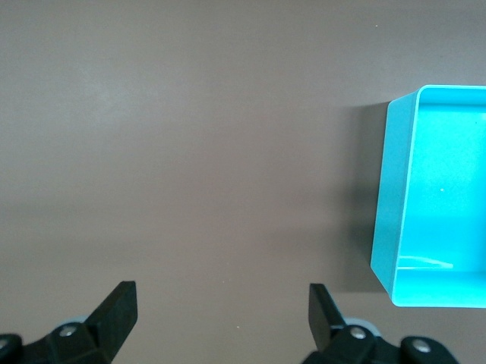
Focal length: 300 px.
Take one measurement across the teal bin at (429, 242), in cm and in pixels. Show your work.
Actual size ≈ 31.8 cm
Edge pixels: (428, 85), (428, 306)
Size in the image = 306 - 85 = 221 px
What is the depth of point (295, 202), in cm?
51.3
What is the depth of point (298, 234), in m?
0.52
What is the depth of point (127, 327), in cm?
13.8
